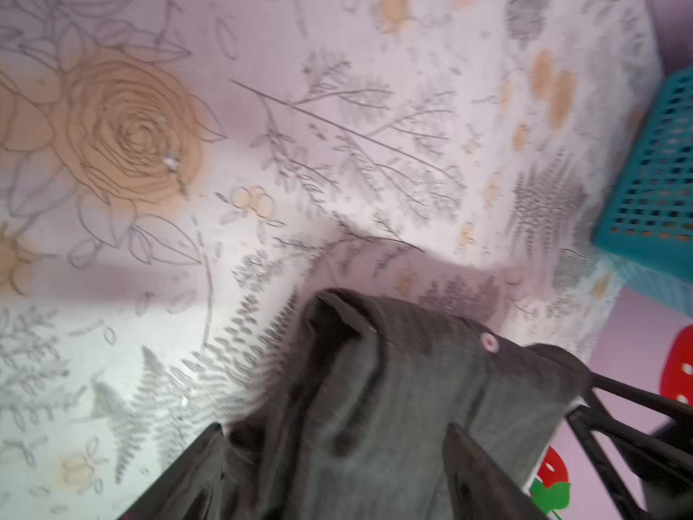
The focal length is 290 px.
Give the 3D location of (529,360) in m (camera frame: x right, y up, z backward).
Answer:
(0.118, -0.061, -0.190)

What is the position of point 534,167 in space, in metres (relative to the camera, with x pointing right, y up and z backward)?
(0.150, 0.068, -0.240)

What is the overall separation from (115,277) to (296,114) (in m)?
0.088

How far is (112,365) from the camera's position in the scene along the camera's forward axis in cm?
10.5

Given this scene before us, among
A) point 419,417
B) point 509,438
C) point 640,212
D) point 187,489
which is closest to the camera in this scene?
point 187,489

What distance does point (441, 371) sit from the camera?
0.148 m

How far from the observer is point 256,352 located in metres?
0.139

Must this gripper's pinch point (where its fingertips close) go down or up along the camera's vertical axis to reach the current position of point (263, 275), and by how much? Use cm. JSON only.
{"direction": "up", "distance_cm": 4.8}

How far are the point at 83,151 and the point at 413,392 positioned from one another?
154 mm

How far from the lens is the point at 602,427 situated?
21.4cm

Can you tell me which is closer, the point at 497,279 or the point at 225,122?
the point at 225,122

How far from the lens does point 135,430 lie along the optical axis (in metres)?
0.116

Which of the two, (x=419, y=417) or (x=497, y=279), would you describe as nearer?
(x=419, y=417)

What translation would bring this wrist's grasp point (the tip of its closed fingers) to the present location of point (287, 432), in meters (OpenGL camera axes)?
(-0.023, -0.020, -0.039)

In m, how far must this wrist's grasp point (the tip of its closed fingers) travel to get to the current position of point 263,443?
0.076

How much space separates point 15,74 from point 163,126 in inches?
1.32

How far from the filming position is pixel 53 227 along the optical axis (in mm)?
87

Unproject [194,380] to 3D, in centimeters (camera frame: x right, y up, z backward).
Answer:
(-6.8, -5.0, -12.5)

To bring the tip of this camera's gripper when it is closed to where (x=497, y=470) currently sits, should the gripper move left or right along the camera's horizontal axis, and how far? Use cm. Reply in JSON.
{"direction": "right", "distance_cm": 4.2}

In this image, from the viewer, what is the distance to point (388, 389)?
13.1cm

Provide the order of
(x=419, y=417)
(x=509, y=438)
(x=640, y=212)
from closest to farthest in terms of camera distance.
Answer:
(x=419, y=417) < (x=509, y=438) < (x=640, y=212)

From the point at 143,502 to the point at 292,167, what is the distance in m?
0.110

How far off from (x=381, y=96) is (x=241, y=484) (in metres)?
0.189

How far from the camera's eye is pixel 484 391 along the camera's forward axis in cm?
16.6

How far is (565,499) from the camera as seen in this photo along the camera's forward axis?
1.919ft

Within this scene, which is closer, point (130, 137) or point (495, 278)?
point (130, 137)

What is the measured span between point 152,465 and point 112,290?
8.0cm
